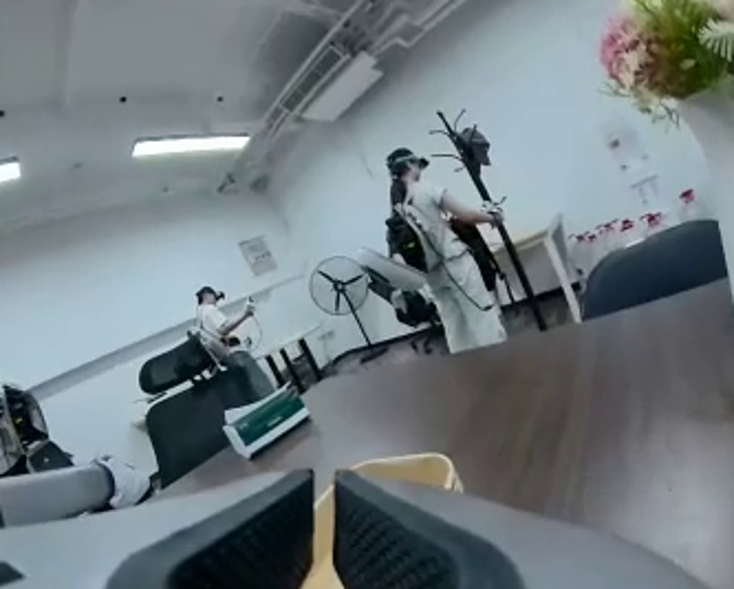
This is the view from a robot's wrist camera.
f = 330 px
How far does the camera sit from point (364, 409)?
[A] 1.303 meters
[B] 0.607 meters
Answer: [B]
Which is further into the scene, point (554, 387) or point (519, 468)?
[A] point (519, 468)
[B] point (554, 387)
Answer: [B]
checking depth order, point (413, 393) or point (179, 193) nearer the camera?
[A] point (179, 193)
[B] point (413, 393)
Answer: [B]
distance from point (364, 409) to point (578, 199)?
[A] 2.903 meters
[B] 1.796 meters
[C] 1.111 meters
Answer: [A]
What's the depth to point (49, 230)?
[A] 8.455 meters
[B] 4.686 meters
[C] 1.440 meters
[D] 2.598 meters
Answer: [D]
